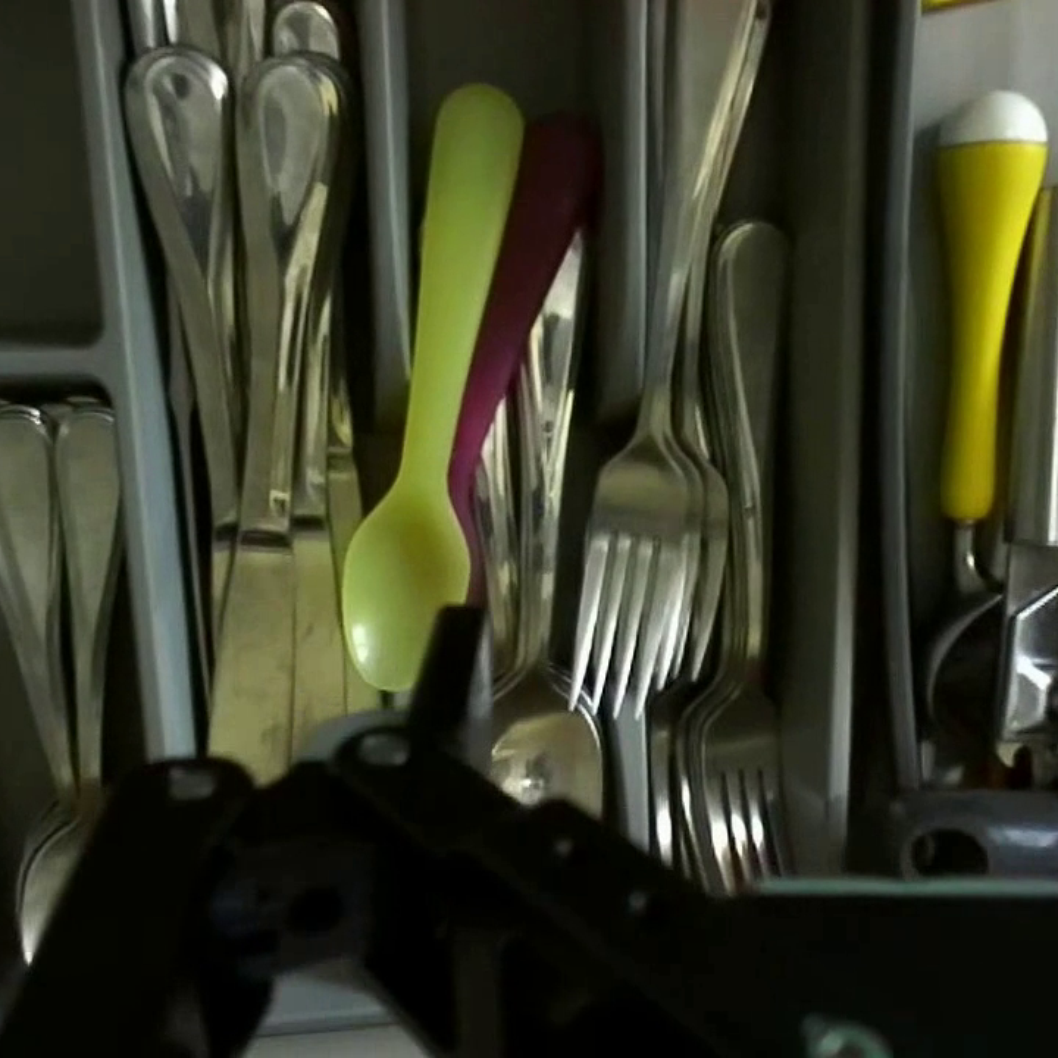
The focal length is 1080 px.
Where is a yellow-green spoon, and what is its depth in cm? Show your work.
Location: (410, 560)
Edges: (383, 689), (503, 93)
Apparent size = √((503 - 383)² + (689 - 93)²) = 608 px
Physical size ≈ 15.7 cm
Distance from the camera = focal length × physical size / apparent size = 1080 × 15.7 / 608 = 27.9 cm
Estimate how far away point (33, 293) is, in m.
0.29
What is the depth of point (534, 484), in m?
0.29
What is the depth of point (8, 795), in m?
0.30
